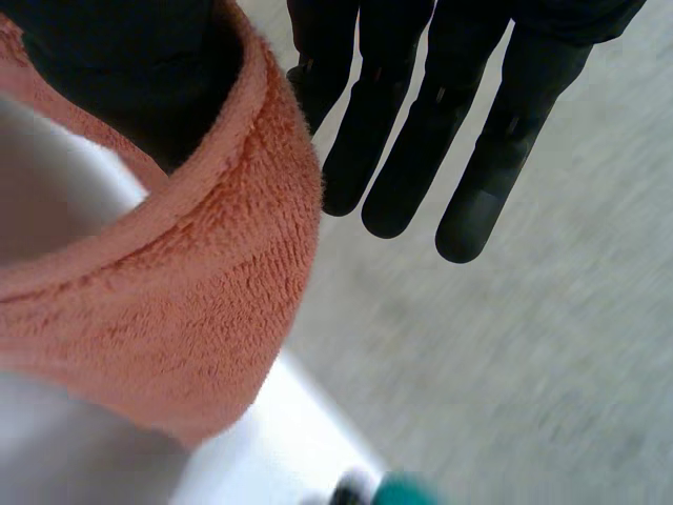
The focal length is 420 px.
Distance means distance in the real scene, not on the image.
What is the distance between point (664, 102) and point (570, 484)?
477 mm

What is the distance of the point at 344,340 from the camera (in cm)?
56.2

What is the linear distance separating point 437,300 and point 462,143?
7.92 inches

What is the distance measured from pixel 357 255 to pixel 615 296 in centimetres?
31.9

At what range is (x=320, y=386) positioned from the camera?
22.54 inches

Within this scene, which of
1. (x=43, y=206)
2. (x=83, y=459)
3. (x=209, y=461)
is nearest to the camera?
(x=83, y=459)

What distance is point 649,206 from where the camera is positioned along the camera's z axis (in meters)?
0.485

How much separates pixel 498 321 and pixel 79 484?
460 millimetres

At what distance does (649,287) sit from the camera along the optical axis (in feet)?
1.606

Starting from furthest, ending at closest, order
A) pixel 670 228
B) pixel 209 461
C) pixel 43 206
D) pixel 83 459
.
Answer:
pixel 670 228
pixel 43 206
pixel 209 461
pixel 83 459

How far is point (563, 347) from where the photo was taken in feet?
1.677

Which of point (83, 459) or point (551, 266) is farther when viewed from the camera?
point (551, 266)

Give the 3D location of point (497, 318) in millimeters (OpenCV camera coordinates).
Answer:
(209, 88, 524)

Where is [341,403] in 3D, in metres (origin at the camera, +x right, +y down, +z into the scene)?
(0.012, 0.212, 0.569)

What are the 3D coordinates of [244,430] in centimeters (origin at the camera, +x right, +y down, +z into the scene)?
(-8.2, 16.8, 38.1)

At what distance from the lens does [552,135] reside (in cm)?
50.0

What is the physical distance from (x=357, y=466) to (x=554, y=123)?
480 millimetres

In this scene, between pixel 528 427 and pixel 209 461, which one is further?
pixel 528 427

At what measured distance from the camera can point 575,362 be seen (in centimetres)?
50.9

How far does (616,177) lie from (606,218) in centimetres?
5.0

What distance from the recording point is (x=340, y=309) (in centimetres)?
56.1

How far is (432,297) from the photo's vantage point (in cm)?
53.7
